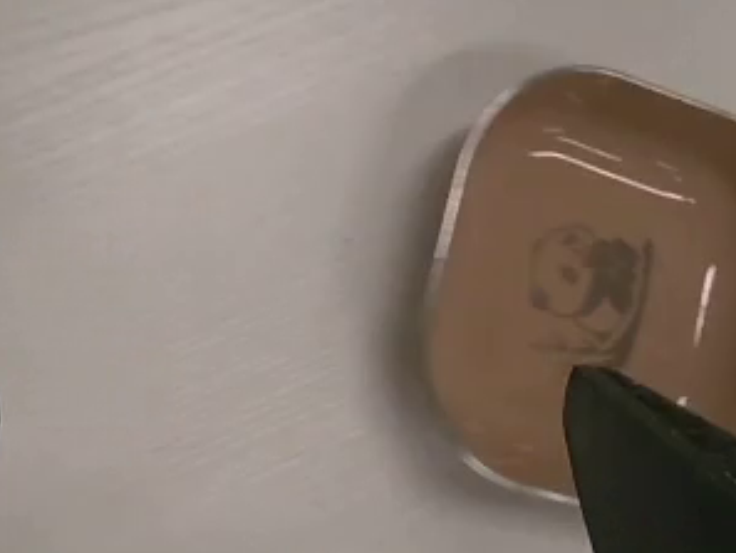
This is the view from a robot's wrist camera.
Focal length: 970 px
Checking: how far is point (680,140) from my camera right now?

36.4 centimetres

If I'm looking through this camera, how far away is point (588,259)?

36.7 centimetres

Taking 81 centimetres as the threshold, is point (410,509) beyond it from the camera? True or false?

false

Let me know the depth of point (586,489).

14.4 centimetres

